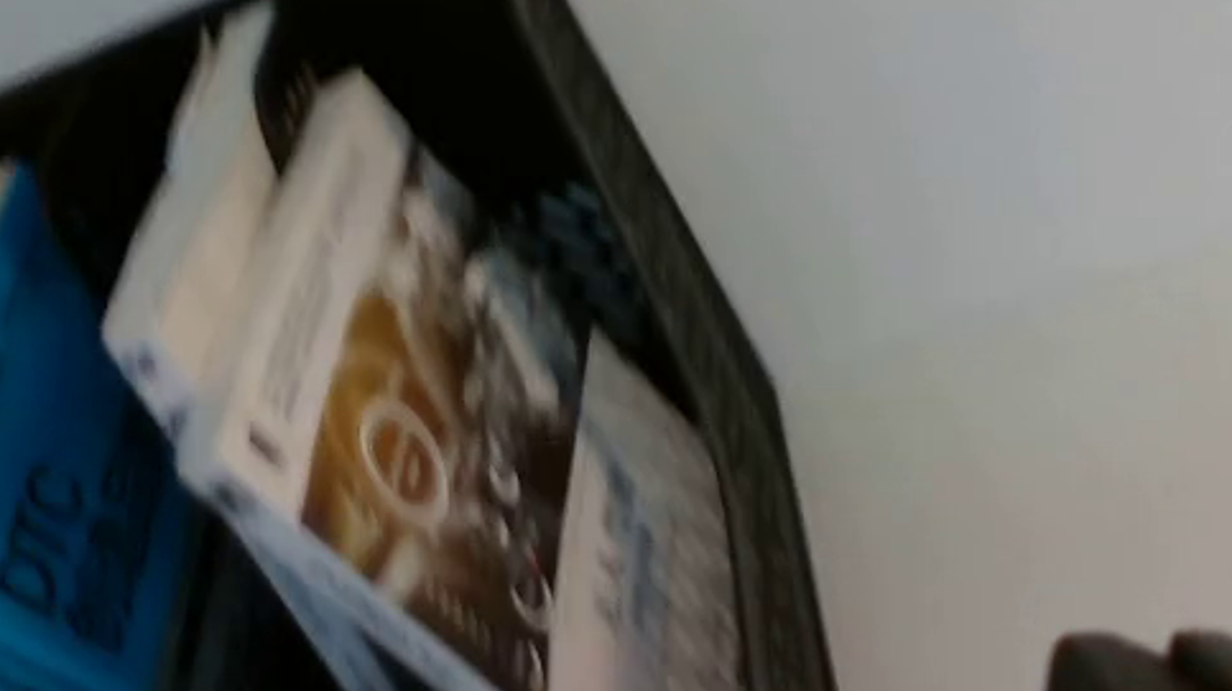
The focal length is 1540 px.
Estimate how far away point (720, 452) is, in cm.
51.0
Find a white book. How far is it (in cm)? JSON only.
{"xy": [174, 299], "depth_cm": 39.6}
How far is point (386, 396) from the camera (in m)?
0.439
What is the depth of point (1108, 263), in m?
0.626
